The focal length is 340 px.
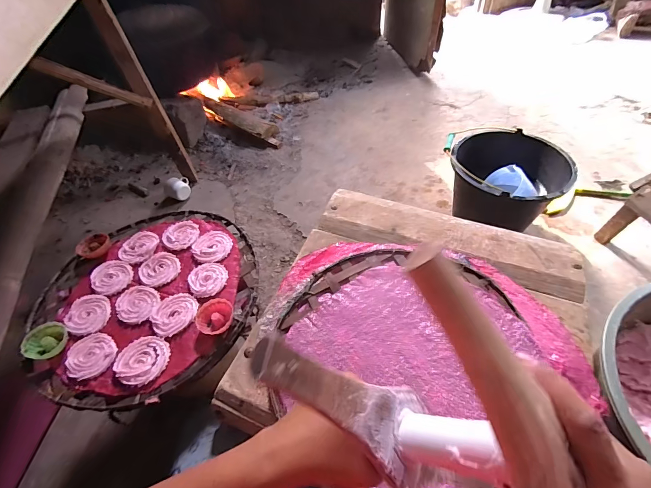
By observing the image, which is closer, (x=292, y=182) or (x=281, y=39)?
(x=292, y=182)

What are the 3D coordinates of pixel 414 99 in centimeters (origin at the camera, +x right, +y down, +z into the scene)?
(44.2, -72.2, 167.8)

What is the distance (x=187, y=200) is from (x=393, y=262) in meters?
0.956

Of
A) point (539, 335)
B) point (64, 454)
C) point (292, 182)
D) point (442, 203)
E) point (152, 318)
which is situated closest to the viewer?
point (539, 335)

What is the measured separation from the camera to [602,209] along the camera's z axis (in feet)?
3.736

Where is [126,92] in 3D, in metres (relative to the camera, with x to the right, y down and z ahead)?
(-0.628, -0.476, 1.060)

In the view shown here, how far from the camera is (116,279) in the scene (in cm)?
64.3

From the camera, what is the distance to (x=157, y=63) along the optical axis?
134.8cm

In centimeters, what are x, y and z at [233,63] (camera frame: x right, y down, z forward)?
(-51.7, -101.4, 189.1)

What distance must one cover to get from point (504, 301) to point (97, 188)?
155.1cm

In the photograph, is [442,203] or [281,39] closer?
[442,203]

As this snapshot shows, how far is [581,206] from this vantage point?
115.2 cm

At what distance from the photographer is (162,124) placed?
116.6cm

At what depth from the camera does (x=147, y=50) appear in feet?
4.250

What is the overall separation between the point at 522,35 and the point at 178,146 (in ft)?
7.371

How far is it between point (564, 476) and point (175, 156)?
4.432 feet

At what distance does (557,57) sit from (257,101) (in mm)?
1724

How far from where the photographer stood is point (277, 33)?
216.4cm

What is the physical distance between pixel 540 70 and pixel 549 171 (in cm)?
124.6

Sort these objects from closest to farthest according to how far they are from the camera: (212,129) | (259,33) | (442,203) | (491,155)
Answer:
(491,155) → (442,203) → (212,129) → (259,33)

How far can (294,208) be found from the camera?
4.080 ft

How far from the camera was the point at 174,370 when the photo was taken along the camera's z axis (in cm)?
53.6

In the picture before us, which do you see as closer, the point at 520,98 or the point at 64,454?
the point at 64,454
